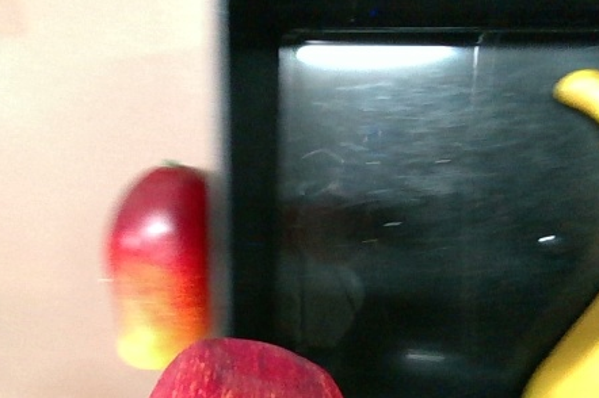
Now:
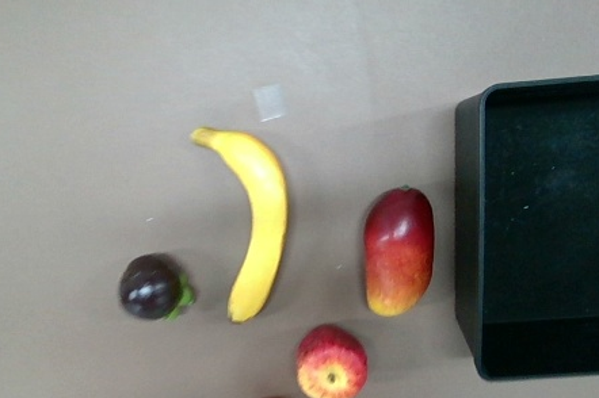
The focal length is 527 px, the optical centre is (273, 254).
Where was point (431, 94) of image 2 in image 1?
hidden
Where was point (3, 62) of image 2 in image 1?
out of view
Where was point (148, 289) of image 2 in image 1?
out of view
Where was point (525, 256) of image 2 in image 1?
[390, 305]
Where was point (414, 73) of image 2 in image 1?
out of view
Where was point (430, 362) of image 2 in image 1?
out of view
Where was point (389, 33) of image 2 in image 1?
out of view
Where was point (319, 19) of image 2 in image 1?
out of view
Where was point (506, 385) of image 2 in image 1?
out of view
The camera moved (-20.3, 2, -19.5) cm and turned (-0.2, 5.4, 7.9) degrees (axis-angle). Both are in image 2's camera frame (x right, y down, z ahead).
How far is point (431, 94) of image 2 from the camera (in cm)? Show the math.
Match in image 1: hidden, so can't triangulate
Estimated depth ≈ 47.6 cm
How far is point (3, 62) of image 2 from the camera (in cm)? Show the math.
Match in image 1: out of view, so can't triangulate
Estimated depth ≈ 48.6 cm
